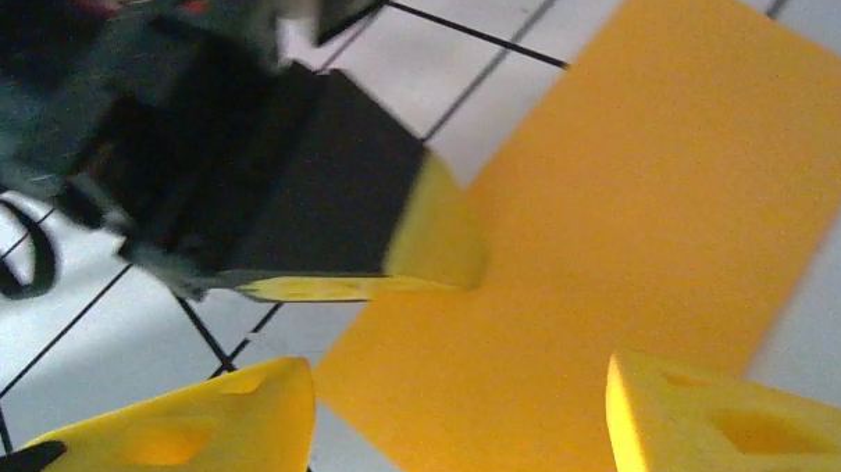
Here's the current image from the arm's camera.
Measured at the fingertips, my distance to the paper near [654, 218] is 102 mm.
